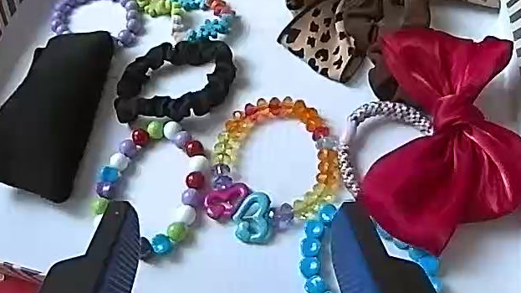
Q: With pixel columns counted from the left edge, is the red satin bow at column 453, row 141's column minus the centre column positive or negative?
A: Positive.
Q: In standard image pixel coordinates, would the check x(the black pouch) > x(the black scrunchie) pass?
A: No.
Q: If this photo were rotated 90 degrees clockwise, would the red satin bow at column 453, row 141 be above or below the black pouch?
A: Below.
Q: In the camera image, which way should you move to go from the leopard bow at column 357, row 3 toward the black scrunchie, right or left?
A: Left.
